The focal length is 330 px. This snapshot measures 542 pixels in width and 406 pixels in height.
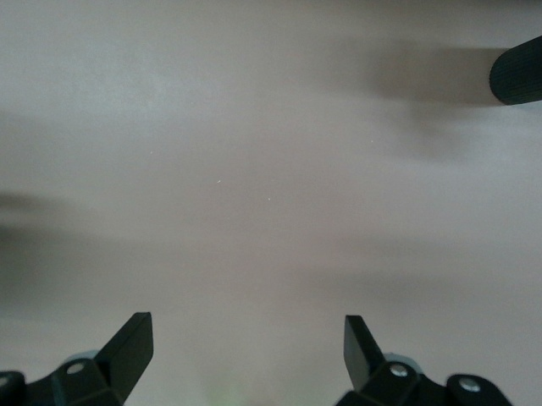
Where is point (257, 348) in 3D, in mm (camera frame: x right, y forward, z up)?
(-31, 658, -292)

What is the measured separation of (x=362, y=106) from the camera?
57.4 centimetres

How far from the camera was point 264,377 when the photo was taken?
67.0 cm

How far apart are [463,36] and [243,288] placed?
59.5cm

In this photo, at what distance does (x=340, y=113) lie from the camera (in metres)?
0.58

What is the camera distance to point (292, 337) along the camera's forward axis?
0.65 m

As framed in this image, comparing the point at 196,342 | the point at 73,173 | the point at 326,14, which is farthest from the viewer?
the point at 196,342

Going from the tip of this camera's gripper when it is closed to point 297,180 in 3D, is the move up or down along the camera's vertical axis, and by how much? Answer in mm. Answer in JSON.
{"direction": "up", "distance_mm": 103}

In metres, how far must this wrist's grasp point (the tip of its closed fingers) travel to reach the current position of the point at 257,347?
0.54

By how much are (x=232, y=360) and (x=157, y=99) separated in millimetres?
524

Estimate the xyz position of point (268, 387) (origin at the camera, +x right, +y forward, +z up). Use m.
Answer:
(-0.011, 0.675, -0.381)

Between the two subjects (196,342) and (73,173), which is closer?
(73,173)

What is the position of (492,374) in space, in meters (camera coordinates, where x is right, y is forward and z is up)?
(0.454, 0.672, -0.353)

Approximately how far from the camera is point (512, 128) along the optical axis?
0.58m

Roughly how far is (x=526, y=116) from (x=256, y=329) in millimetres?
638

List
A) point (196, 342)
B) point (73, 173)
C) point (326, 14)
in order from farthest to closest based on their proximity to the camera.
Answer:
point (196, 342) → point (73, 173) → point (326, 14)

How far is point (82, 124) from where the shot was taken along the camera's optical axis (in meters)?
0.57

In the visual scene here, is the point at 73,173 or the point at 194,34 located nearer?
the point at 194,34

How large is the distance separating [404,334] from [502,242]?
260 millimetres

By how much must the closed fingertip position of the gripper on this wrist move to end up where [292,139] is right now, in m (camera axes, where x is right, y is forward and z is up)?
(0.045, 0.419, 0.176)

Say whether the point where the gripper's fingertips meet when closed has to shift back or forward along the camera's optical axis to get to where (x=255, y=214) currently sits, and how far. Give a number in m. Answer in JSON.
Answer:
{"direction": "forward", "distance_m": 0.443}

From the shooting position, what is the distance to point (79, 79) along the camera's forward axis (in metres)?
0.56

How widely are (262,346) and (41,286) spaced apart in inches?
17.52

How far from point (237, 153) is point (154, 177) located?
0.515ft

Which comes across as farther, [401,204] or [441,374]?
[441,374]

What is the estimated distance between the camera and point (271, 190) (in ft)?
1.97

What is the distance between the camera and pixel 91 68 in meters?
0.56
